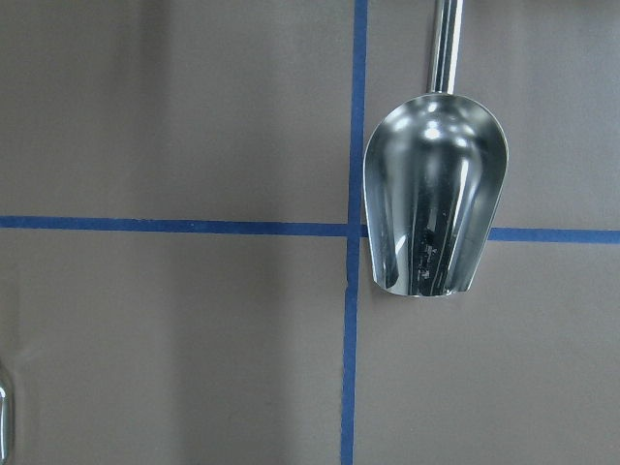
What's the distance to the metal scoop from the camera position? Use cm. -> 31.6 cm
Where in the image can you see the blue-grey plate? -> Not in frame
